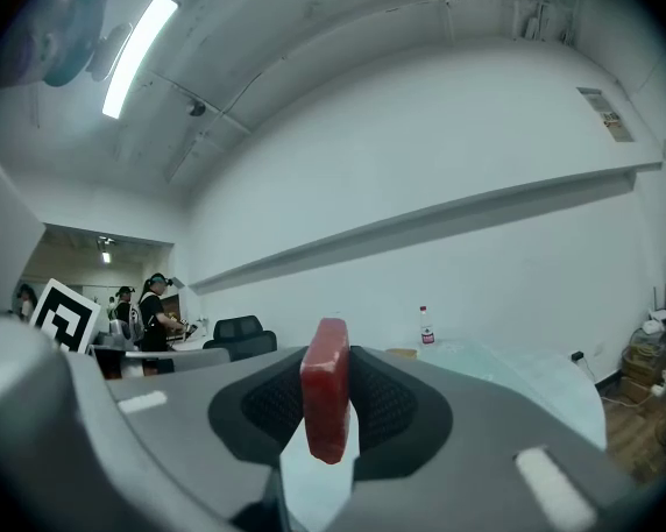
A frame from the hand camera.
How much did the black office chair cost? I can't tell from the photo.
What's the camera's distance to the spot at pixel (213, 238)? 6.1 ft
How far back from the lens is the spot at pixel (327, 304)? 4.2 ft
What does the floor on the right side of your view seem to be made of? It looks like wood or wood-effect planks.
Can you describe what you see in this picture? A gripper holds a reddish block-like object in a white-walled room, with a table, a bottle and an office chair beyond it and people standing in the background on the left.
0.5 ft — is the meat at (326, 389) closer than that to the camera? (Y/N) Y
